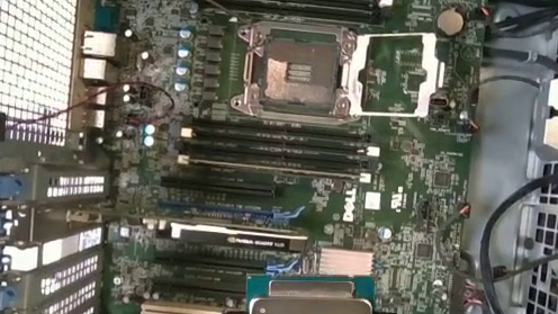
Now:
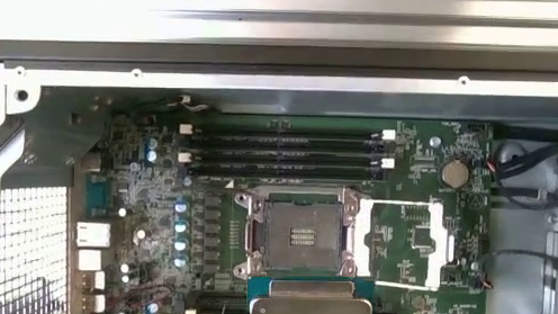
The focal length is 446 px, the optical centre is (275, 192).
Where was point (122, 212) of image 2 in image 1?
[128, 33]
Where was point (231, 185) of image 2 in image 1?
[234, 19]
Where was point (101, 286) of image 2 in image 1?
[102, 102]
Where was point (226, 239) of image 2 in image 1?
[226, 70]
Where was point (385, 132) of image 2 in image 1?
out of view
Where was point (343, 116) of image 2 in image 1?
out of view
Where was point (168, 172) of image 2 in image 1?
[175, 3]
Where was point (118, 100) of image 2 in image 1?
out of view
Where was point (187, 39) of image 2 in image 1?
out of view
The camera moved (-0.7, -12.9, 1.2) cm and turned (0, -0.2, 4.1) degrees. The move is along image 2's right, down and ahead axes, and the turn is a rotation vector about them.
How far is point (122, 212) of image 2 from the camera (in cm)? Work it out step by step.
In image 1: (128, 33)
Lens distortion: small
With the camera's turn undone = (128, 33) rotated by (0, 0.2, -4.1) degrees = (119, 44)
Shift in y = 44 - 212 = -168 px
Pixels from centre = 44 - 192 = -148 px
Depth = (focal length · move down - pixels from centre · move ahead) / shift = (446 · (-12.9) - (-148) · 1.2) / (-168) = (-5753.4 - (-177.6)) / (-168) = -5575.8 / (-168) = 33.2 cm
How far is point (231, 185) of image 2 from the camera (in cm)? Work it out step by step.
In image 1: (234, 19)
Lens distortion: small
With the camera's turn undone = (234, 19) rotated by (0, 0.2, -4.1) degrees = (223, 22)
Shift in y = 22 - 185 = -163 px
Pixels from centre = 22 - 192 = -170 px
Depth = (focal length · move down - pixels from centre · move ahead) / shift = (446 · (-12.9) - (-170) · 1.2) / (-163) = (-5753.4 - (-204)) / (-163) = -5549.4 / (-163) = 34.0 cm
